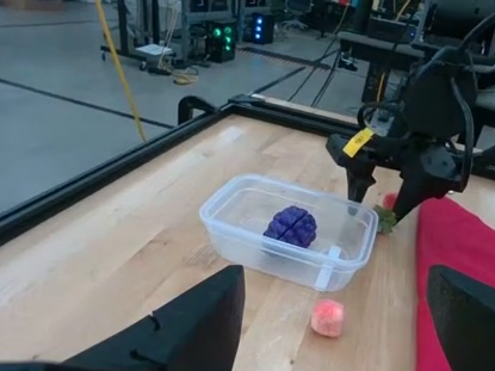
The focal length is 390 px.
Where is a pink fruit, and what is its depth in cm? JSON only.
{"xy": [328, 309], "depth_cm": 32.8}
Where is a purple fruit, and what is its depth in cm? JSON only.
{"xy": [291, 228], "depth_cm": 39.8}
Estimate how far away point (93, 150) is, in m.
2.455
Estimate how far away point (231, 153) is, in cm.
63.4
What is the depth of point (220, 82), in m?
3.780
